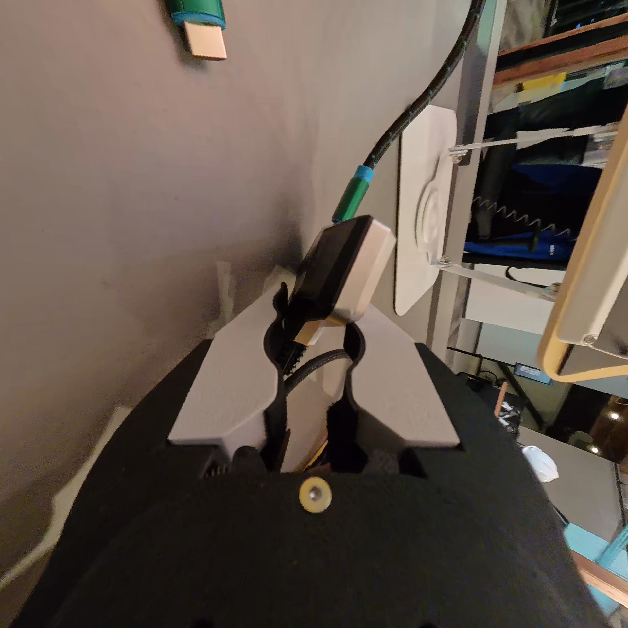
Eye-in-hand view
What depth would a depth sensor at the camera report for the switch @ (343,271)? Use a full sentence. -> The switch @ (343,271) has a depth from the camera of 92 millimetres.
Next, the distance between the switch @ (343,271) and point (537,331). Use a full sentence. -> Point (537,331) lies at a distance from the switch @ (343,271) of about 5257 millimetres.
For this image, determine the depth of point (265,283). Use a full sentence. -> In camera coordinates, point (265,283) has a depth of 161 millimetres.
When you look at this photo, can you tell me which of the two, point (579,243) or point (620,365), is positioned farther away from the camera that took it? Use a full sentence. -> Of the two, point (579,243) and point (620,365), the farther is point (620,365).
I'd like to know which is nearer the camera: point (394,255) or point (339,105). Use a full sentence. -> Weighing point (394,255) against point (339,105) for camera distance, the nearer is point (339,105).
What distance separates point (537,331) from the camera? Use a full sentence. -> The distance between the lens and point (537,331) is 4064 millimetres.
